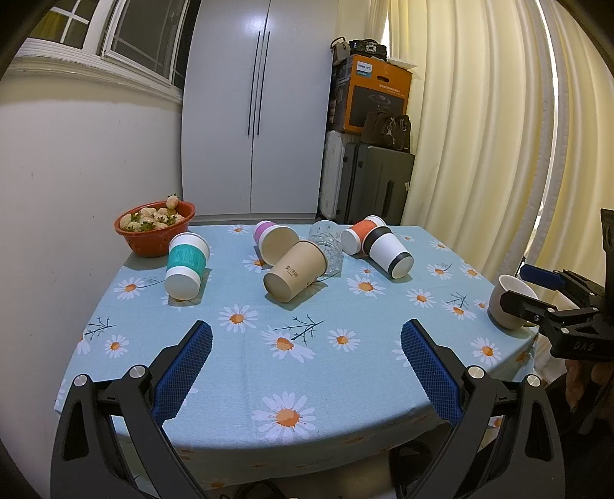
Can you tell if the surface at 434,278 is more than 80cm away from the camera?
no
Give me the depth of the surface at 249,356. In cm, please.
25.5cm
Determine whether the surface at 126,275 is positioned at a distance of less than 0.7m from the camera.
yes
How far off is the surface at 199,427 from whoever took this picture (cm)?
16.6cm
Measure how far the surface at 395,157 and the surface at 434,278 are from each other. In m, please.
0.980m
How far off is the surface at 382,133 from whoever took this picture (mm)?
1166mm
